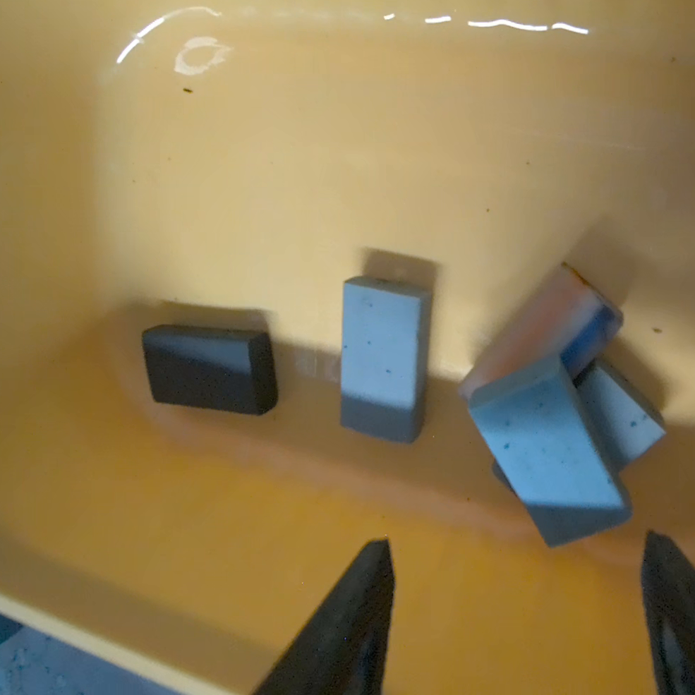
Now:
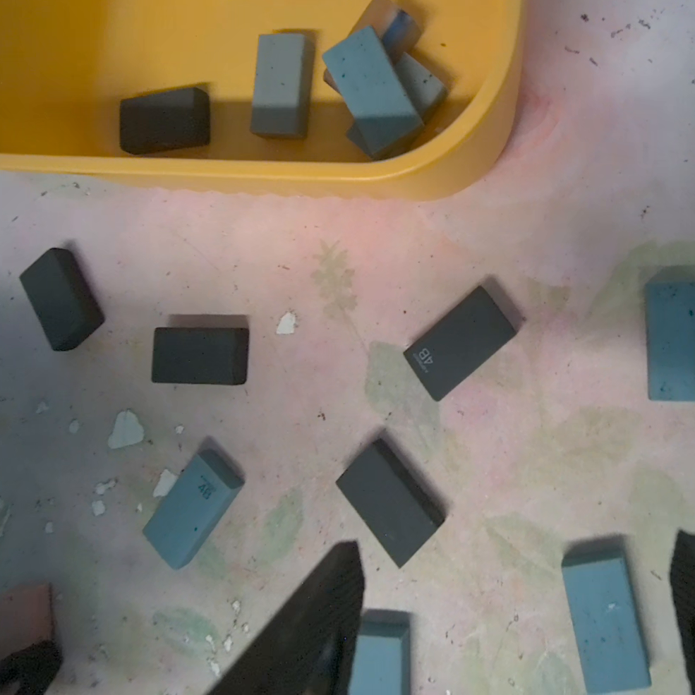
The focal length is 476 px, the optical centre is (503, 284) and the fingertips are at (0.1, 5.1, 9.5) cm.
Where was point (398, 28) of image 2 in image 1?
[591, 338]
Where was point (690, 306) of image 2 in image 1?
out of view
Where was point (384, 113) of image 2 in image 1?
[571, 501]
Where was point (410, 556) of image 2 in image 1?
out of view
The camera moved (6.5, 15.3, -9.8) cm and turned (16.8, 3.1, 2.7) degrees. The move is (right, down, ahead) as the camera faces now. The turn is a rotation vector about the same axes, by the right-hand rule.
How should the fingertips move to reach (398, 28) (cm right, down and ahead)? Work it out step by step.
Match in image 1: (591, 338)
Lens distortion: small
Corrected for the turn = (591, 338) rotated by (-16.8, -3.1, -2.7) degrees = (576, 483)
Disparity in y = 483 - 28 = 455 px
Pixels from centre = 483 - 284 = 199 px
Depth = (focal length × move down - pixels from centre × move ahead) / disparity = (476 × 15.3 - 199 × (-9.8)) / 455 = (7282.8 - (-1950.2)) / 455 = 9233 / 455 = 20.3 cm
Right of the camera ≈ -4.5 cm
Down from the camera ≈ -10.2 cm
Offset = (right, down, depth) - fingertips = (-4.5, -10.2, 20.3) - (0.1, 5.1, 9.5) = (-4.6, -15.3, 10.8) cm
Between the fingers? no
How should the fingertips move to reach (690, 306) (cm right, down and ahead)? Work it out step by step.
Match in image 1: out of view, so can't triangulate
Estimated depth ≈ 18.8 cm
Right of the camera = (x - centre x) × depth / focal length = (690 - 503) × 18.8 / 476 = 7.4 cm
Down from the camera = (y - centre y) × depth / focal length = (306 - 284) × 18.8 / 476 = 0.9 cm
Offset = (right, down, depth) - fingertips = (7.4, 0.9, 18.8) - (0.1, 5.1, 9.5) = (7.3, -4.2, 9.3) cm
Between the fingers? no
